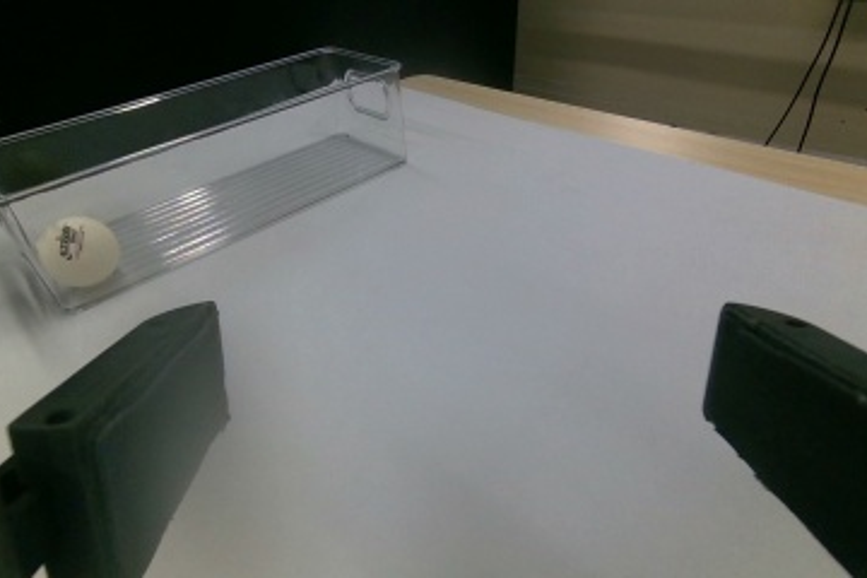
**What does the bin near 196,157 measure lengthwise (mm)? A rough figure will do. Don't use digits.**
Two hundred forty-five millimetres.

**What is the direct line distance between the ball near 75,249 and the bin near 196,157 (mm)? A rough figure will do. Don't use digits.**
Eighty millimetres.

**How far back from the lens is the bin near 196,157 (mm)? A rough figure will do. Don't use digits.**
Two hundred ninety-four millimetres.

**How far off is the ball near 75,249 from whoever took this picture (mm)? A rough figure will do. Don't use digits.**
Two hundred seventy-nine millimetres.

